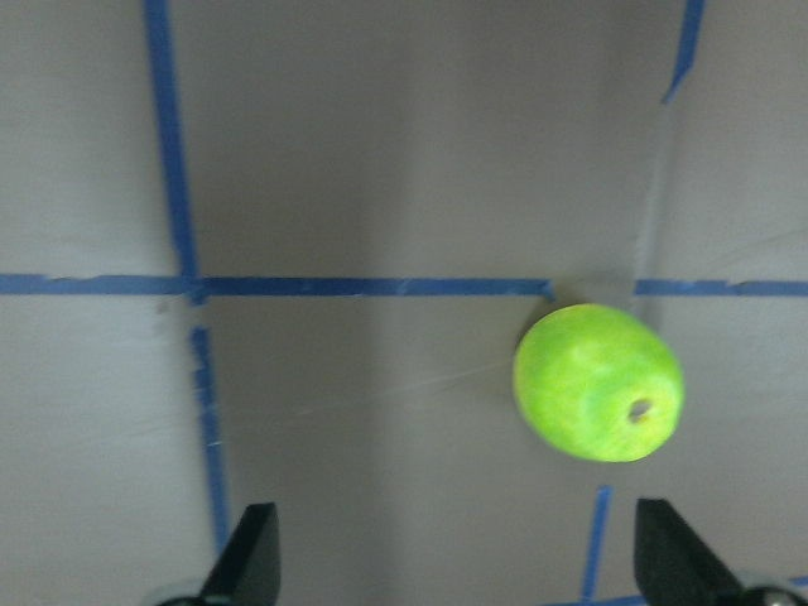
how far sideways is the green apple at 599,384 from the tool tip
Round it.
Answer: Right 8 cm
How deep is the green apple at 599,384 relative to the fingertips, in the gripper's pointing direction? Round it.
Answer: Approximately 12 cm
